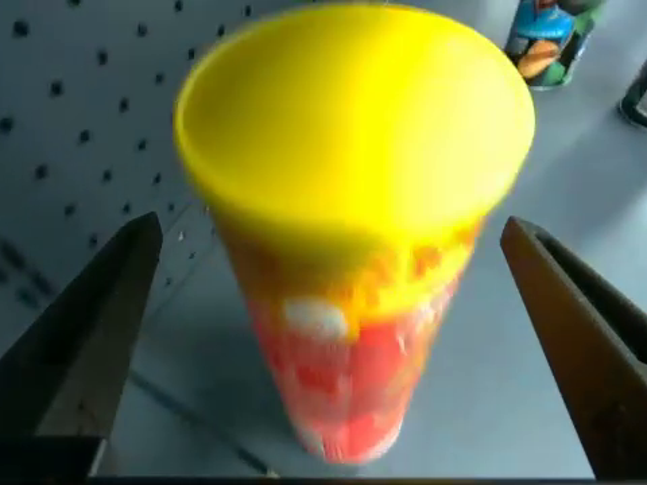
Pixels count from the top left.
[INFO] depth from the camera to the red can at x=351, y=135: 80 mm
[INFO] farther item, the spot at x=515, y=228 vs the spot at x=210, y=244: the spot at x=210, y=244
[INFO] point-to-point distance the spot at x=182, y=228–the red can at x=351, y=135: 234 mm
